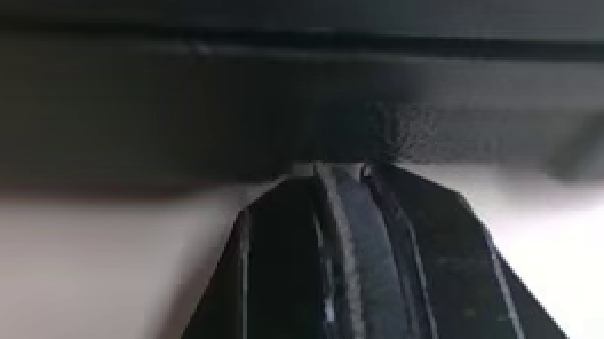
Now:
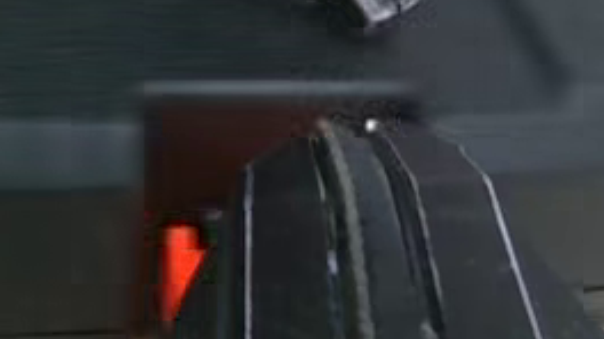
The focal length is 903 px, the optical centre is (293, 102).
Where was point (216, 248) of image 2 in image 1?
on the gripper
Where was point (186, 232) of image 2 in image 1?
moved
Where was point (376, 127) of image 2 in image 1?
on the gripper
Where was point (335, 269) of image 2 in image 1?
on the gripper
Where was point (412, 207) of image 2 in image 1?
on the gripper
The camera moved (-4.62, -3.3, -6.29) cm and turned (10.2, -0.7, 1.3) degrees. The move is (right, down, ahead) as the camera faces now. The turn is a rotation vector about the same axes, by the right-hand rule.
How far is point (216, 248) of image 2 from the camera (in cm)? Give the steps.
In image 1: it moves with the camera, so can't triangulate
Depth by eye ≈ 7.2 cm
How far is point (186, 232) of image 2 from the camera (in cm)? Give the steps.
In image 1: it moved, so can't triangulate
Depth by eye ≈ 10.3 cm
